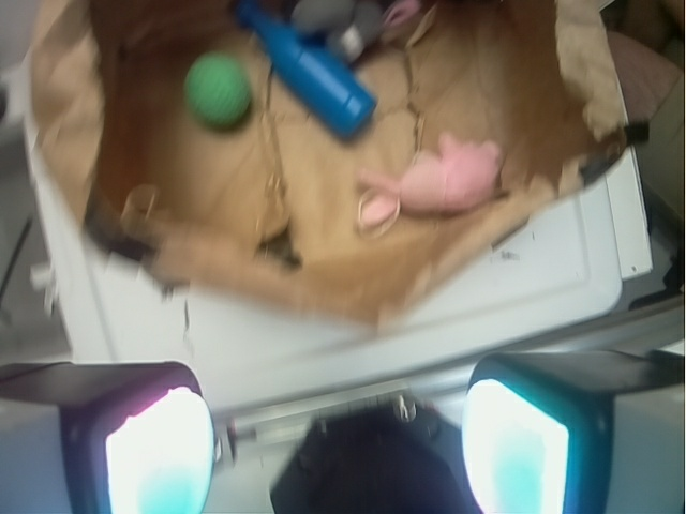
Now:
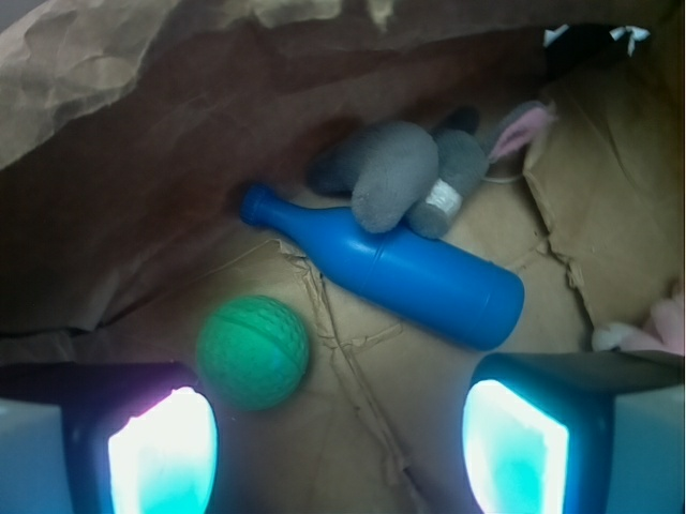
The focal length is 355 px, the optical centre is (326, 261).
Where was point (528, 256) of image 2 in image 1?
[398, 104]
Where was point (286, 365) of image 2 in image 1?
[232, 96]
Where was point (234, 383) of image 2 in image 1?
[201, 94]
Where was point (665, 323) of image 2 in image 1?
[447, 152]
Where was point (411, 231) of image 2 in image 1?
[326, 50]
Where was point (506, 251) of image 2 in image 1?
[386, 97]
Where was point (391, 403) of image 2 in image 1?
[287, 157]
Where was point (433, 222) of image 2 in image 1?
[340, 50]
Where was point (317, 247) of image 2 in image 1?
[271, 43]
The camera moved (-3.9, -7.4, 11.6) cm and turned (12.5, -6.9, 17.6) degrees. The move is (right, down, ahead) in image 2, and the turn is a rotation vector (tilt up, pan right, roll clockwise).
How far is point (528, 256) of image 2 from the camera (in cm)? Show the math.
Same point in image 1: (398, 104)
Lens distortion: small
Without the rotation = (398, 104) rotated by (-12.5, 6.9, -17.6) degrees = (399, 167)
Disparity in x = 399 - 528 = -129 px
Pixels from centre = 399 - 326 = 73 px
Depth = (focal length × move right - pixels from centre × move ahead) / disparity = (355 × (-3.9) - 73 × 11.6) / (-129) = (-1384.5 - 846.8) / (-129) = -2231.3 / (-129) = 17.3 cm
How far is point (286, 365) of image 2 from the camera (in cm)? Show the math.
Same point in image 1: (232, 96)
Lens distortion: small
Without the rotation = (232, 96) rotated by (-12.5, 6.9, -17.6) degrees = (251, 211)
Disparity in y = 211 - 365 = -154 px
Pixels from centre = 211 - 261 = -50 px
Depth = (focal length × move down - pixels from centre × move ahead) / disparity = (355 × (-7.4) - (-50) × 11.6) / (-154) = (-2627 - (-580)) / (-154) = -2047 / (-154) = 13.3 cm
